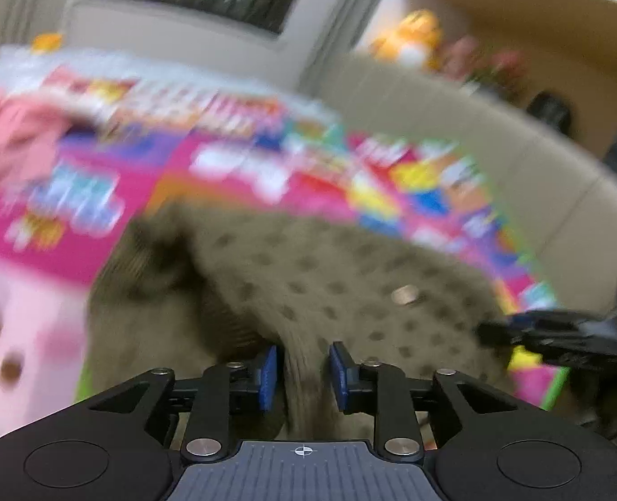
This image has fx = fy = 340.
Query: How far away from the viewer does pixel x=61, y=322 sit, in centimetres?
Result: 17.7
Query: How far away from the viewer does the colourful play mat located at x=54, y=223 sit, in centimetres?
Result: 23.8
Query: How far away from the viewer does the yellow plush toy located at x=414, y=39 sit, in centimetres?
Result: 126.3
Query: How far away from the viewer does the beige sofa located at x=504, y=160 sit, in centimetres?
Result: 67.5
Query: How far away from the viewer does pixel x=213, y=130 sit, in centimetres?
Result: 59.3
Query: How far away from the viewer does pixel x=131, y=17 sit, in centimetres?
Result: 152.4
